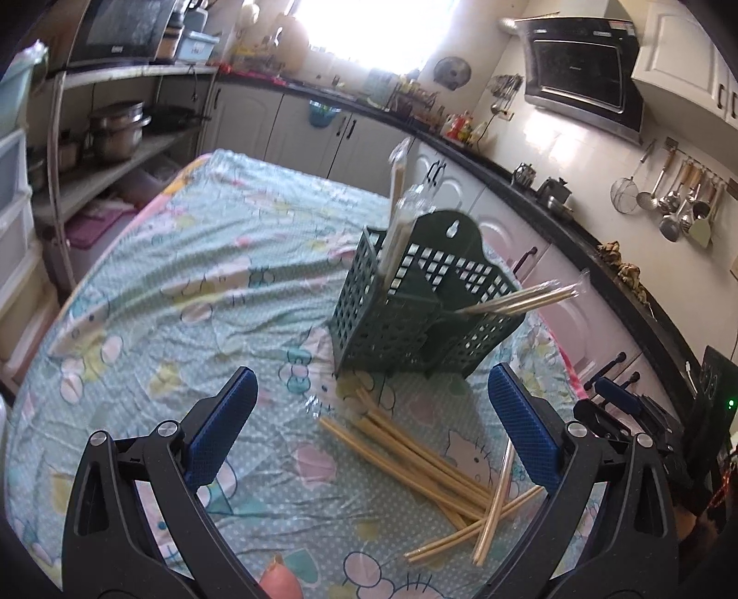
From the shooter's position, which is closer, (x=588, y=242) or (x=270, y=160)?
(x=588, y=242)

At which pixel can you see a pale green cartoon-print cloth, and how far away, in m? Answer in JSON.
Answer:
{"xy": [185, 286], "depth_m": 0.257}

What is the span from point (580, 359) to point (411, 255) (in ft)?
1.763

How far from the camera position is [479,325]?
0.261 metres

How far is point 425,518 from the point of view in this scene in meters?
0.177

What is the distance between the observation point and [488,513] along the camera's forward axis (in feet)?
0.609

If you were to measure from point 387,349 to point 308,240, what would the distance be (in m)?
0.233

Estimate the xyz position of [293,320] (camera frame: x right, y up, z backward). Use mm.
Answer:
(-78, -28, -291)

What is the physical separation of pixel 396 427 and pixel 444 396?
0.079 m

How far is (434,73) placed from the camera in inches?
64.63

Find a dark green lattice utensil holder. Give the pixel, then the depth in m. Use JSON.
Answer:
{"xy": [415, 304], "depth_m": 0.221}

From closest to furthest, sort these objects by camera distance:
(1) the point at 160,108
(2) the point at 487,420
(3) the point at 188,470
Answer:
(3) the point at 188,470 < (2) the point at 487,420 < (1) the point at 160,108

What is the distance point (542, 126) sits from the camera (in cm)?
123.2

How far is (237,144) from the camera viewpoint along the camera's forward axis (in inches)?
53.32

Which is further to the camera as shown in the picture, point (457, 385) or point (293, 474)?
point (457, 385)

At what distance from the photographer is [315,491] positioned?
0.170m

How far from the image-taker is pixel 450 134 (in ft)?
5.415

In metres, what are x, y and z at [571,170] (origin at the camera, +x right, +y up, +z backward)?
(1.020, 0.619, -1.058)

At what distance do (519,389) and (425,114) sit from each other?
7.279ft
